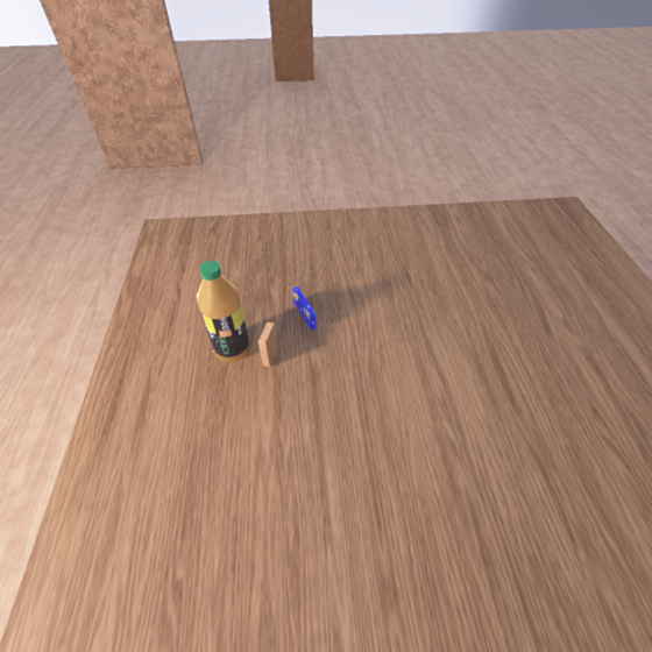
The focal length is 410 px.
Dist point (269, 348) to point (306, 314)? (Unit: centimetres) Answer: 11 centimetres
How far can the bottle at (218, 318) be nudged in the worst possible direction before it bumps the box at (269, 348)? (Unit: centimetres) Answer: 4 centimetres
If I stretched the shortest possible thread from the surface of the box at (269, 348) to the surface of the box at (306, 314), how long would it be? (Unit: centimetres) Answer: 7 centimetres
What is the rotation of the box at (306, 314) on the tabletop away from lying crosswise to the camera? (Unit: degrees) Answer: 64 degrees
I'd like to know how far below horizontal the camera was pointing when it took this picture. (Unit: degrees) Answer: 49 degrees
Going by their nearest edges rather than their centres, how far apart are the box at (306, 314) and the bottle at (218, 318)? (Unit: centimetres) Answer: 11 centimetres
